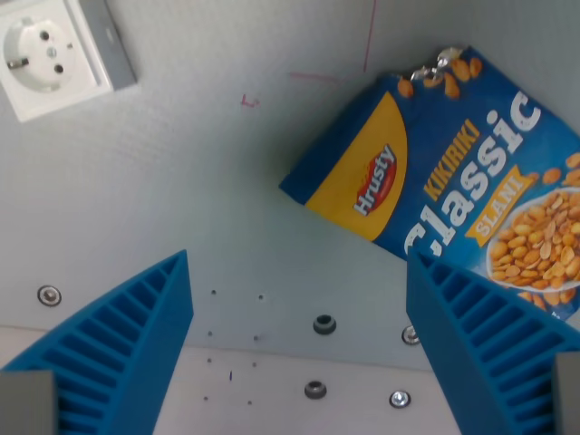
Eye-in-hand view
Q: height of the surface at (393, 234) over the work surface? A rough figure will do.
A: 3 cm
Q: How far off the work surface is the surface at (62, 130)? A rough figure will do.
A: 0 cm
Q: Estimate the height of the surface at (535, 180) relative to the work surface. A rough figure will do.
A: 4 cm
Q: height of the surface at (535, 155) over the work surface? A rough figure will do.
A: 4 cm
